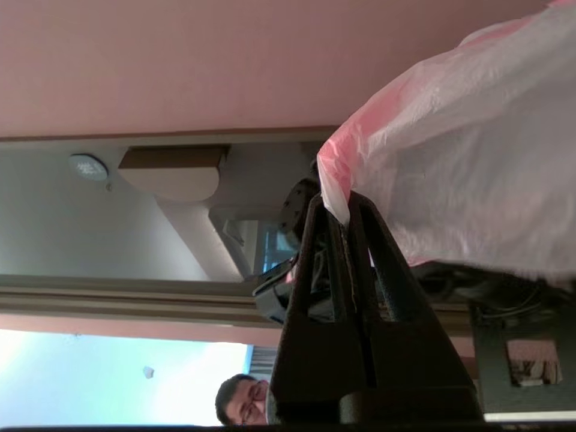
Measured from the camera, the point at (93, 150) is 63.2 cm away.
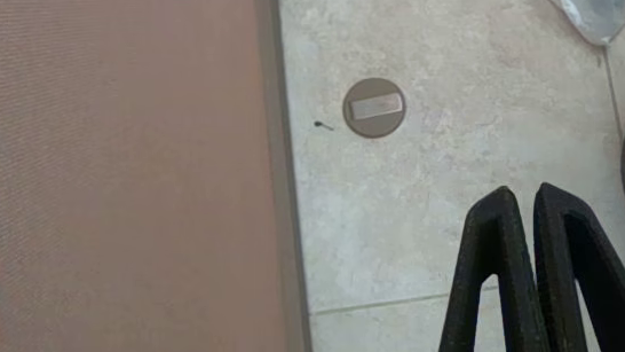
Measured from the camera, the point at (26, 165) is 32.9 cm away.
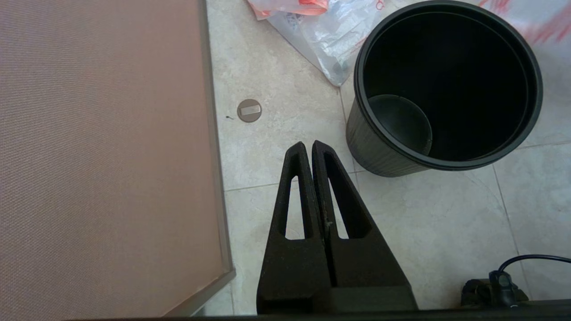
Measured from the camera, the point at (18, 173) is 20.0 cm away.
